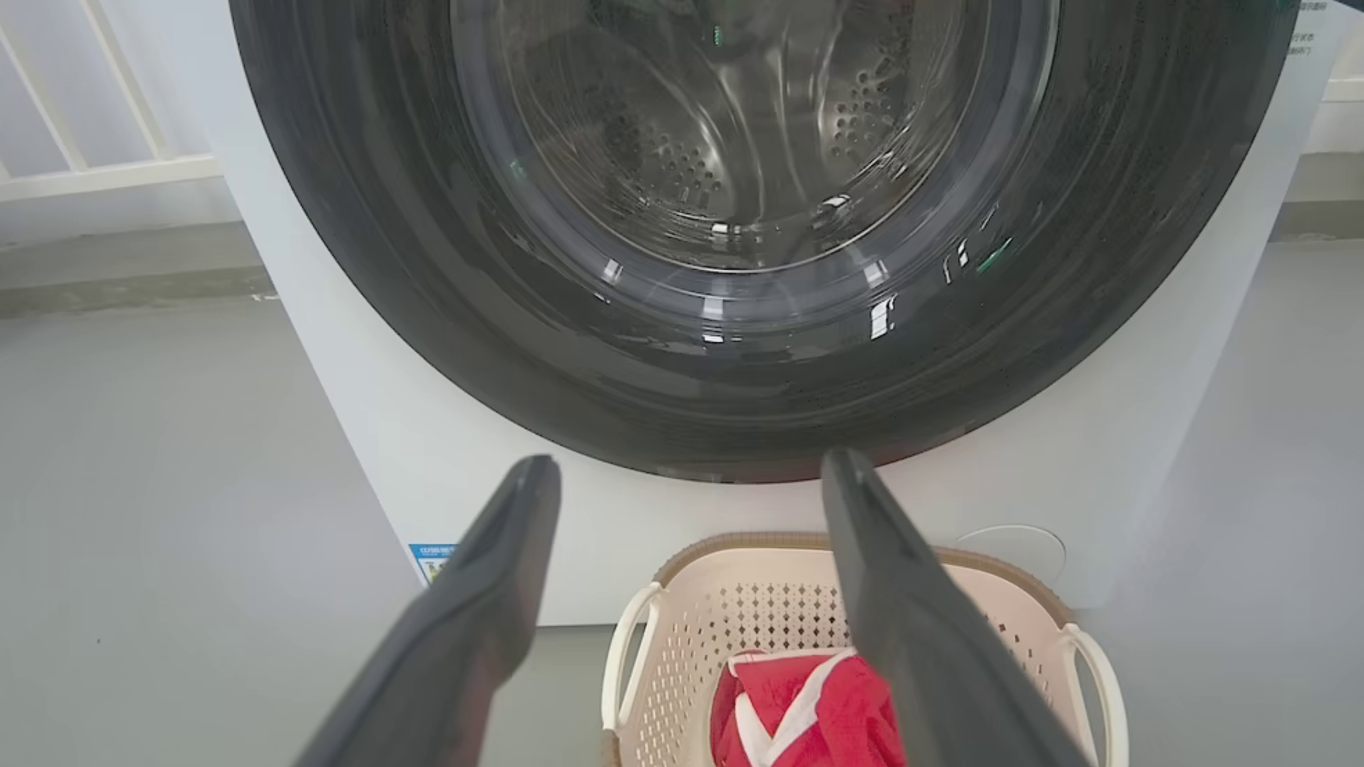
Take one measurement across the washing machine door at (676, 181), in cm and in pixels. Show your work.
Real span ~ 45.7 cm
Edge pixels: (290, 181), (1231, 181)
Span in pixels = 1231 - 290 = 941 px
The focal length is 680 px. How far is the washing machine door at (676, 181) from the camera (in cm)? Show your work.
Distance = focal length * real span / span in pixels = 680 * 45.7 / 941 = 33.0 cm
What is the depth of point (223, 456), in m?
0.873
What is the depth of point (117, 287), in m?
1.208
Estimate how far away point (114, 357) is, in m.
1.130
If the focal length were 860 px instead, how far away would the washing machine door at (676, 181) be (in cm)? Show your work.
Distance = focal length * real span / span in pixels = 860 * 45.7 / 941 = 41.8 cm
